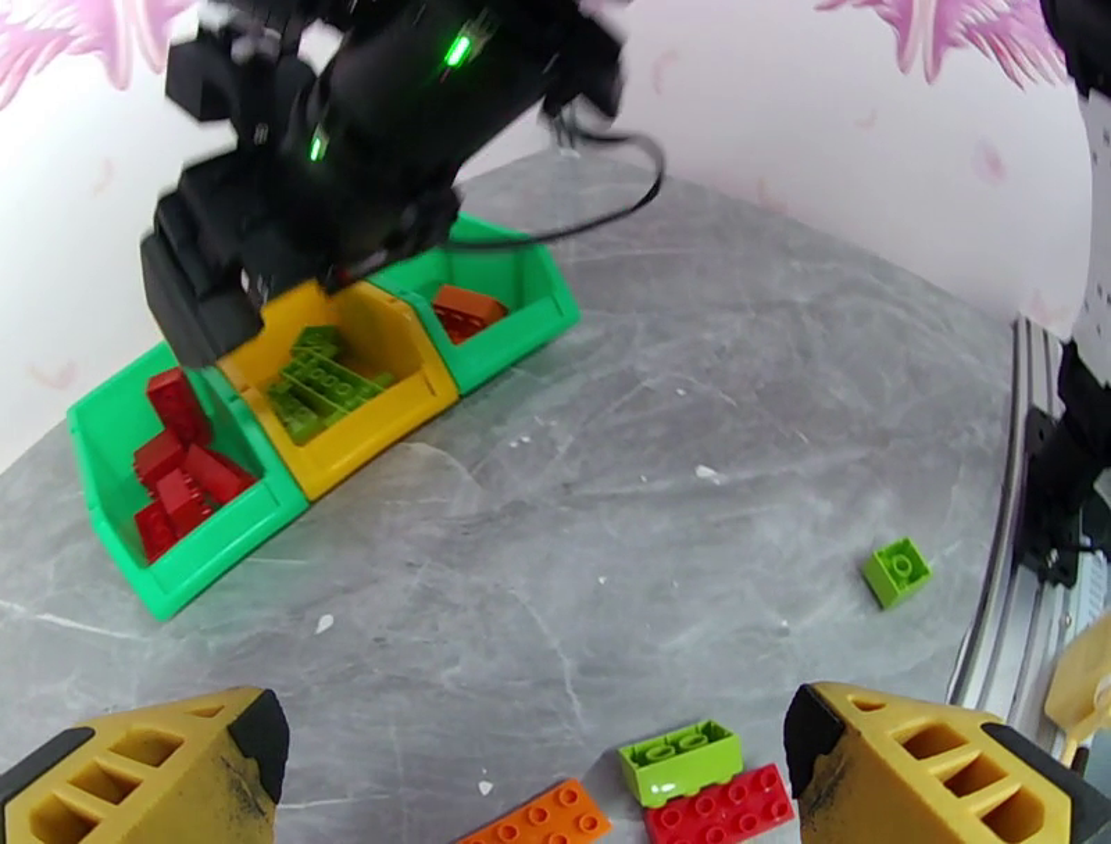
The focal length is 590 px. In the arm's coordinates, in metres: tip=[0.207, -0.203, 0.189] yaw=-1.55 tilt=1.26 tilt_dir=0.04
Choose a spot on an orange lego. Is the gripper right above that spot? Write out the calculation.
Orange lego: pixel (564, 815)
Spot straight below the gripper: (555, 827)
Gap right in the image ≈ 0.004 m
Gap up in the image ≈ 0.006 m
Image right, in the arm's axes = (cos(yaw), sin(yaw)) = (cos(-1.55), sin(-1.55)) = (0.021, -1.000)
Image up, in the arm's axes = (-sin(yaw), cos(yaw)) = (1.000, 0.021)
Move = gap right × image right + gap up × image up = 0.004 × (0.021, -1.000) + 0.006 × (1.000, 0.021) = (0.006, -0.004) m
Goal = tip + move = (0.207, -0.203) + (0.006, -0.004) = (0.213, -0.207) m
Length of the move = √(0.006² + (-0.004)²) = 0.007 m
Lined up (within 0.02 m)? 0.007 < 0.02, so yes
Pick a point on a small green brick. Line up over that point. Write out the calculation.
Small green brick: pixel (896, 569)
Spot straight below the gripper: (555, 827)
Gap right in the image ≈ 0.200 m
Gap up in the image ≈ 0.116 m
Image right, in the arm's axes = (cos(yaw), sin(yaw)) = (cos(-1.55), sin(-1.55)) = (0.021, -1.000)
Image up, in the arm's axes = (-sin(yaw), cos(yaw)) = (1.000, 0.021)
Move = gap right × image right + gap up × image up = 0.200 × (0.021, -1.000) + 0.116 × (1.000, 0.021) = (0.120, -0.198) m
Goal = tip + move = (0.207, -0.203) + (0.120, -0.198) = (0.327, -0.401) m
Length of the move = √(0.120² + (-0.198)²) = 0.232 m
Lined up already (within 0.02 m)? 0.232 ≥ 0.02, so no
